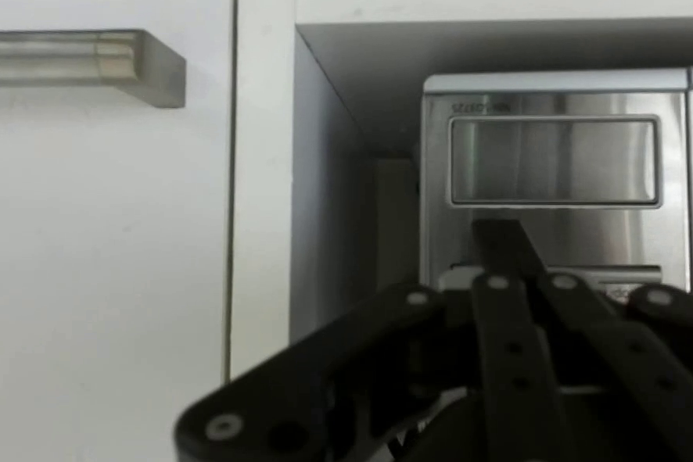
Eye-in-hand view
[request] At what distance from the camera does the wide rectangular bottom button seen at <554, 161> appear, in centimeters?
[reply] I'd estimate 19.1 centimeters.
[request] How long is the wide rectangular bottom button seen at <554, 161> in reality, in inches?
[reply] Roughly 2.7 inches.
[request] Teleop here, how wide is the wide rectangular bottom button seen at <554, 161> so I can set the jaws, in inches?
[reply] Something like 1.2 inches.
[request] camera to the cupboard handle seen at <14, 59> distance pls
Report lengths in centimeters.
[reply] About 15.7 centimeters from the camera.
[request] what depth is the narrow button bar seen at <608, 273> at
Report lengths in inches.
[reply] Around 7.4 inches.
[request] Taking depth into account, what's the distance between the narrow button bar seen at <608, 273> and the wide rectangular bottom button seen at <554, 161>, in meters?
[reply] Roughly 0.041 meters.
